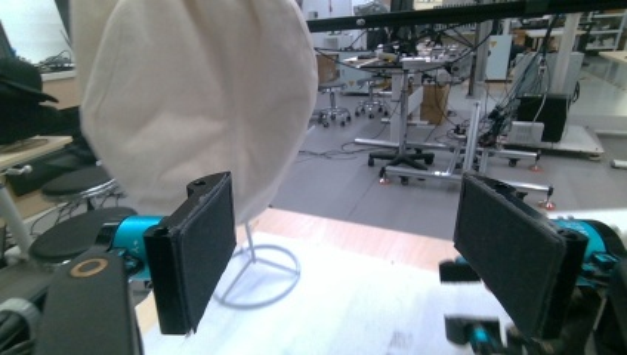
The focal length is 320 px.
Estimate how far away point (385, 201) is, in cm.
199.8
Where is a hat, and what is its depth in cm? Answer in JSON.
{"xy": [19, 77], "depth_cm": 120.0}
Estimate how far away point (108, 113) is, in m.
0.243
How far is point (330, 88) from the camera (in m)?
4.032
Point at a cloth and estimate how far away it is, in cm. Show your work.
Position in the image: (197, 68)
Endpoints: (82, 111), (311, 111)
Apparent size = 311 - 82 = 229 px
Real size ≈ 17.5 cm
Depth = focal length × real size / apparent size = 320 × 17.5 / 229 = 24.5 cm
